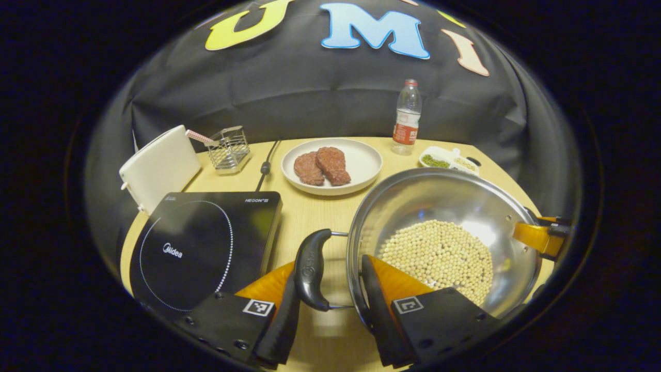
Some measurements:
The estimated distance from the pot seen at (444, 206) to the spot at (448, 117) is 46.5 cm.
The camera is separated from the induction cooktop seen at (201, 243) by 14.1 cm.
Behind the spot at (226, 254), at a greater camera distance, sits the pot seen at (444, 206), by 7.3 cm.
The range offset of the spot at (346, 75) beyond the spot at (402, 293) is 30.2 cm.
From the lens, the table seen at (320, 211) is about 26.6 cm away.
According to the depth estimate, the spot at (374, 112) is 45.9 cm from the camera.
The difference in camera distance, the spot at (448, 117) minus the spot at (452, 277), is 29.8 cm.
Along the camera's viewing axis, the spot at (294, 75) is 36.4 cm out.
